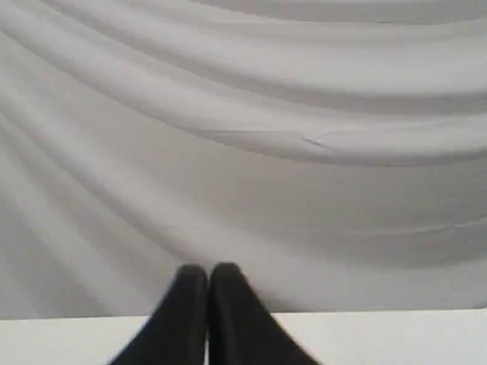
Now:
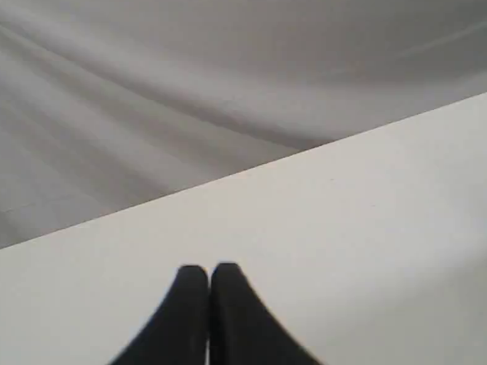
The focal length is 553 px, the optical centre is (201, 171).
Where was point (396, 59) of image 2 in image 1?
[333, 236]
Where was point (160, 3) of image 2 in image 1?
[138, 121]
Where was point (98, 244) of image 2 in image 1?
[7, 356]
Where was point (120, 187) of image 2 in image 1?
[40, 279]
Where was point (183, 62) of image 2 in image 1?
[142, 179]
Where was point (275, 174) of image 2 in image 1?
hidden
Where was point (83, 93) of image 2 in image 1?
[37, 179]
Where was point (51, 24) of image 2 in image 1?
[29, 107]
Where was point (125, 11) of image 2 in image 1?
[103, 118]
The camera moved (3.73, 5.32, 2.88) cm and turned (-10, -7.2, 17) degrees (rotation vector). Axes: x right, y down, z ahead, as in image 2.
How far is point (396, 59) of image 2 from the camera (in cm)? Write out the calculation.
Match in image 1: (333, 236)
Lens distortion: small
Corrected for the turn = (333, 236) rotated by (10, 7.2, -17) degrees = (408, 87)
Shift in y = 87 - 59 = 28 px
Pixels from centre = 87 - 171 = -84 px
Depth = (focal length * move down - pixels from centre * move ahead) / shift = (553 * 5.32 - (-84) * 2.88) / 28 = (2941.96 - (-241.92)) / 28 = 3183.88 / 28 = 113.7 cm
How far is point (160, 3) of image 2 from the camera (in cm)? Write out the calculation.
Match in image 1: (138, 121)
Lens distortion: small
Corrected for the turn = (138, 121) rotated by (10, 7.2, -17) degrees = (180, 34)
Shift in y = 34 - 3 = 31 px
Pixels from centre = 34 - 171 = -137 px
Depth = (focal length * move down - pixels from centre * move ahead) / shift = (553 * 5.32 - (-137) * 2.88) / 31 = (2941.96 - (-394.56)) / 31 = 3336.52 / 31 = 107.6 cm
